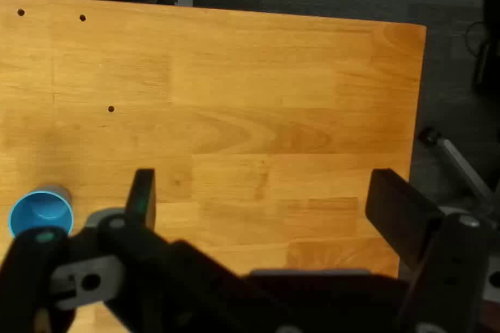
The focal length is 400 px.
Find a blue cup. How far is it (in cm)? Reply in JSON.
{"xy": [41, 209], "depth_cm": 57.5}
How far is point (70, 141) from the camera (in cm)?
57.4
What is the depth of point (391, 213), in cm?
14.5
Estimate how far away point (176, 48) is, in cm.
58.4
